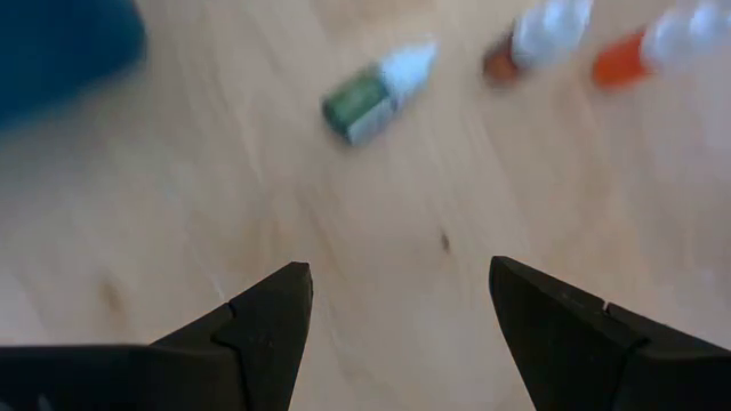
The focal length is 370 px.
1. Does the small white-capped bottle @ [691, 27] appear on the left or right relative to the tool tip?
right
2. Forward gap along the approach axis between gripper tips and the small white-capped bottle @ [691, 27]? A rough figure will do. Spell it out.
four centimetres
